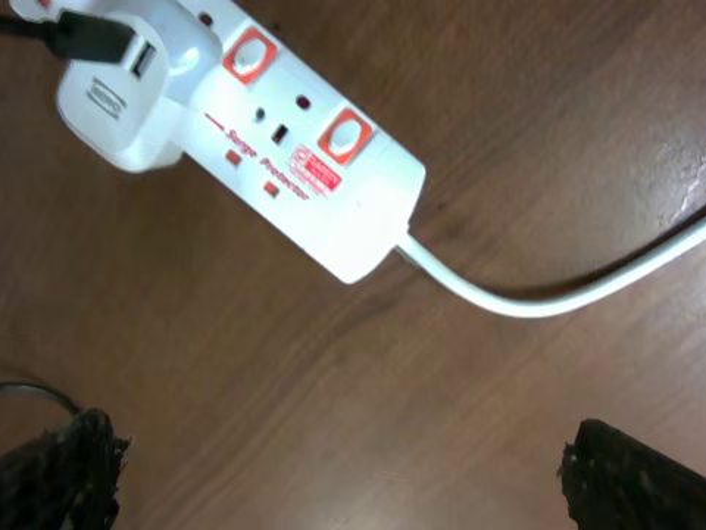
what is distance of the surface at x=330, y=317 to the camera
I need it in centimeters. Round it.
26 centimetres
What's the depth to the surface at x=639, y=277 (centimeters)? Round it.
23 centimetres
Which of the two, the surface at x=216, y=128 or the surface at x=3, y=112, is further from the camera?
the surface at x=3, y=112
Along the viewing direction, how far away is the surface at x=444, y=115 (centimeters)? Round it.
23 centimetres
the surface at x=592, y=158 or the surface at x=152, y=118 nearer to camera
the surface at x=152, y=118
